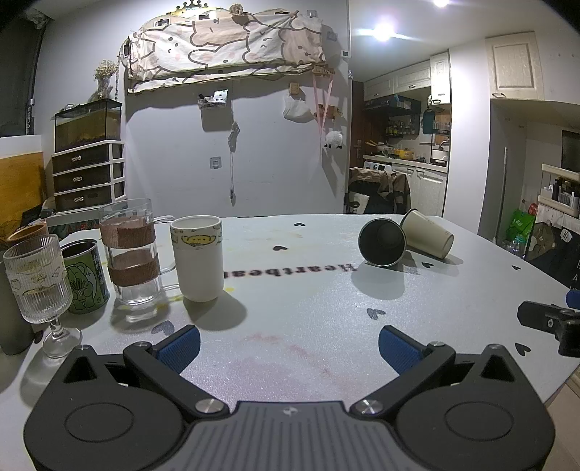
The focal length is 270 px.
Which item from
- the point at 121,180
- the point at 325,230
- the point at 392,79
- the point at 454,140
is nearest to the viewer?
the point at 325,230

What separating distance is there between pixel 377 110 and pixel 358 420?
3719 mm

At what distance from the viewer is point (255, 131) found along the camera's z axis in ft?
3.876

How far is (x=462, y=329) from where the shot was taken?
283mm

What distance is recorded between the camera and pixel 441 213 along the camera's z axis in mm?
1984

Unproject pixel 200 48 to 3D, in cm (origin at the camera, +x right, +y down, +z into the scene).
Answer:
(-41.7, -102.2, 91.7)

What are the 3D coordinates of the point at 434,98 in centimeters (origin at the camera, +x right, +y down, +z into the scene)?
(127.1, -146.7, 178.4)

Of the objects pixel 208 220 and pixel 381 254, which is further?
pixel 381 254

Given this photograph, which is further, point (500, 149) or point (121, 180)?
point (500, 149)

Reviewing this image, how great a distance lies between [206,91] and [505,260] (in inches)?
52.40

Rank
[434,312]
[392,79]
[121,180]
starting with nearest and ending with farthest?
[434,312] < [121,180] < [392,79]

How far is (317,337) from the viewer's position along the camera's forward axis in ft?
0.930

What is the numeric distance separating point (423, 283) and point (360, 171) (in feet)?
3.845

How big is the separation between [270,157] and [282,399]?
1223 mm

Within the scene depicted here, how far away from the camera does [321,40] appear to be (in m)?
0.975

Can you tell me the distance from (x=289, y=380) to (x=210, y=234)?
18.1 centimetres

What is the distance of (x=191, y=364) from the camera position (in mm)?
238

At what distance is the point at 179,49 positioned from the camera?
0.895 metres

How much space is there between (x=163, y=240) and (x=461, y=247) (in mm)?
700

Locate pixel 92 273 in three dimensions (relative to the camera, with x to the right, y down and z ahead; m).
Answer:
(-0.261, 0.011, 0.290)

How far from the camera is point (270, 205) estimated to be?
1344 mm

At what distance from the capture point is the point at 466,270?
0.448 meters

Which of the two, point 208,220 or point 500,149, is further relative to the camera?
point 500,149
